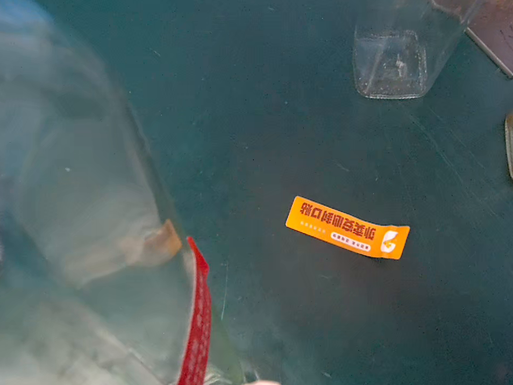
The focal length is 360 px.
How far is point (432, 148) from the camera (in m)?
0.256
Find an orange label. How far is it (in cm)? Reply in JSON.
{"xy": [379, 241], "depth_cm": 23.5}
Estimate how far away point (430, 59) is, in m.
0.228
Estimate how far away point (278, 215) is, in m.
0.244
